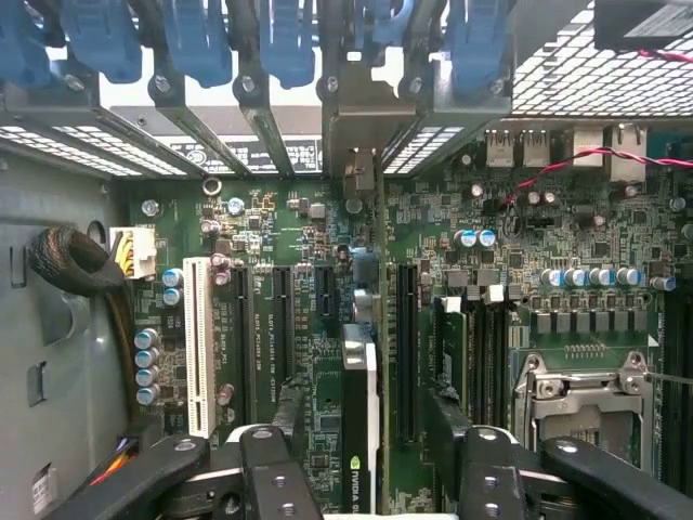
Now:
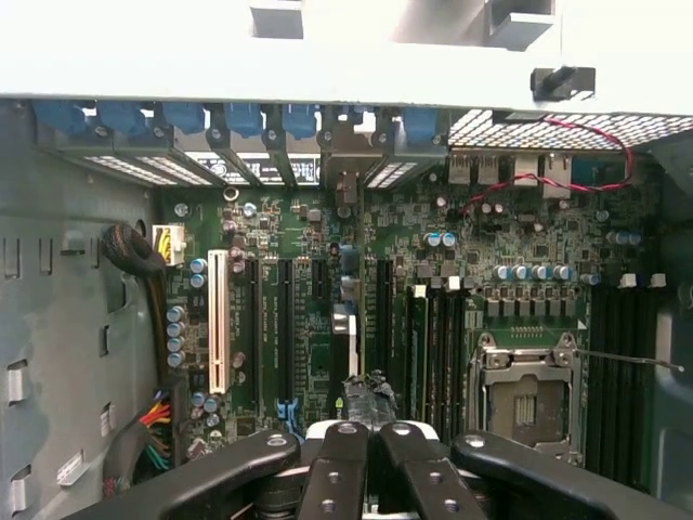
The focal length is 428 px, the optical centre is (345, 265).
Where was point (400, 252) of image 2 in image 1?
[425, 256]
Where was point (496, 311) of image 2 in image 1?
[548, 326]
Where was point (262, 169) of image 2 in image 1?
[251, 155]
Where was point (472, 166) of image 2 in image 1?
[515, 144]
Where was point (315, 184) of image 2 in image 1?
[317, 172]
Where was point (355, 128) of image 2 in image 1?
[374, 72]
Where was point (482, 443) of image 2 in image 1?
on the gripper
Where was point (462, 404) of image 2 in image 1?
hidden
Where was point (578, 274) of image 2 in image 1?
[648, 278]
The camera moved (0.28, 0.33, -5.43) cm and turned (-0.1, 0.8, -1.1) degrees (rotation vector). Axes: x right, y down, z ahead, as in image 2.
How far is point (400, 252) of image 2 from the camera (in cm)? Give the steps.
Match in image 1: (425, 256)
Lens distortion: small
Without the rotation = (425, 256) rotated by (0.1, -0.8, 1.1) degrees = (419, 257)
Disparity in x = 419 - 400 = 19 px
Pixels from centre = 419 - 345 = 74 px
Depth = (focal length * move right - pixels from centre * move ahead) / disparity = (428 * 0.28 - 74 * (-5.43)) / 19 = (119.84 - (-401.82)) / 19 = 521.66 / 19 = 27.5 cm
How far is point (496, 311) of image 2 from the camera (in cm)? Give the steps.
Match in image 1: (548, 326)
Lens distortion: small
Without the rotation = (548, 326) rotated by (0.1, -0.8, 1.1) degrees = (539, 329)
Disparity in x = 539 - 496 = 43 px
Pixels from centre = 539 - 345 = 194 px
Depth = (focal length * move right - pixels from centre * move ahead) / disparity = (428 * 0.28 - 194 * (-5.43)) / 43 = (119.84 - (-1053.42)) / 43 = 1173.26 / 43 = 27.3 cm
